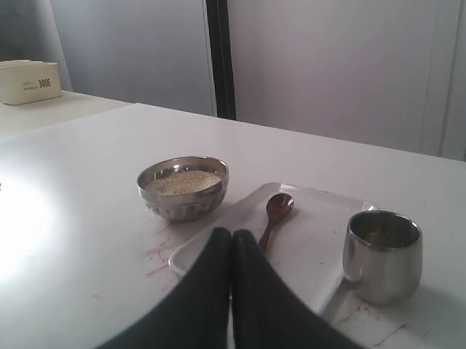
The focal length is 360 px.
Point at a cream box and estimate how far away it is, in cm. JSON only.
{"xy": [29, 82], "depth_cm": 158.9}
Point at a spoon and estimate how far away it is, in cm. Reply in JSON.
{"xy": [277, 206], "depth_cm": 54.5}
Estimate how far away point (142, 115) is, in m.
1.214
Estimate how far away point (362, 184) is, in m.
0.611
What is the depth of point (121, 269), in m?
0.463
